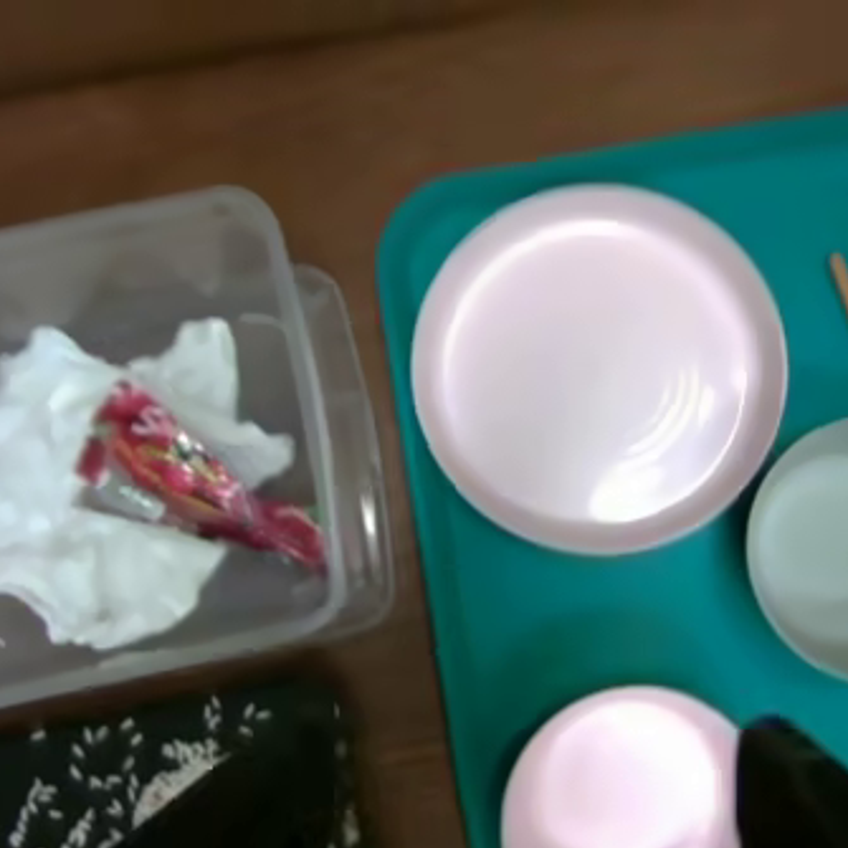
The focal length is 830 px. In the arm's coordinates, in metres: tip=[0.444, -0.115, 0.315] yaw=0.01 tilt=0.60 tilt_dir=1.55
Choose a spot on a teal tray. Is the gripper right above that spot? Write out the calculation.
Teal tray: pixel (563, 623)
Going straight down, the gripper lands at: (521, 613)
Error right in the picture: about 0.021 m
Error up in the picture: about -0.005 m
Picture right, in the arm's axes = (cos(yaw), sin(yaw)) = (cos(0.01), sin(0.01)) = (1.000, 0.010)
Picture up, in the arm's axes = (-sin(yaw), cos(yaw)) = (-0.010, 1.000)
Move = error right * picture right + error up * picture up = 0.021 * (1.000, 0.010) + (-0.005) * (-0.010, 1.000) = (0.021, -0.005) m
New position = tip + move = (0.444, -0.115) + (0.021, -0.005) = (0.465, -0.120) m
Length of the move = sqrt(0.021^2 + (-0.005)^2) = 0.022 m
Lined up (within 0.02 m)? 0.022 >= 0.02, so no
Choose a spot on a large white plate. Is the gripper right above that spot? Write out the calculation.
Large white plate: pixel (601, 375)
Going straight down, the gripper lands at: (521, 613)
Error right in the picture: about 0.039 m
Error up in the picture: about 0.123 m
Picture right, in the arm's axes = (cos(yaw), sin(yaw)) = (cos(0.01), sin(0.01)) = (1.000, 0.010)
Picture up, in the arm's axes = (-sin(yaw), cos(yaw)) = (-0.010, 1.000)
Move = error right * picture right + error up * picture up = 0.039 * (1.000, 0.010) + 0.123 * (-0.010, 1.000) = (0.038, 0.123) m
New position = tip + move = (0.444, -0.115) + (0.038, 0.123) = (0.482, 0.008) m
Length of the move = sqrt(0.038^2 + 0.123^2) = 0.129 m
Lined up (within 0.02 m)? 0.129 >= 0.02, so no
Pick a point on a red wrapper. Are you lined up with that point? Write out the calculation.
Red wrapper: pixel (150, 469)
Going straight down, the gripper lands at: (521, 613)
Error right in the picture: about -0.168 m
Error up in the picture: about 0.065 m
Picture right, in the arm's axes = (cos(yaw), sin(yaw)) = (cos(0.01), sin(0.01)) = (1.000, 0.010)
Picture up, in the arm's axes = (-sin(yaw), cos(yaw)) = (-0.010, 1.000)
Move = error right * picture right + error up * picture up = -0.168 * (1.000, 0.010) + 0.065 * (-0.010, 1.000) = (-0.169, 0.063) m
New position = tip + move = (0.444, -0.115) + (-0.169, 0.063) = (0.275, -0.052) m
Length of the move = sqrt((-0.169)^2 + 0.063^2) = 0.180 m
Lined up (within 0.02 m)? 0.180 >= 0.02, so no
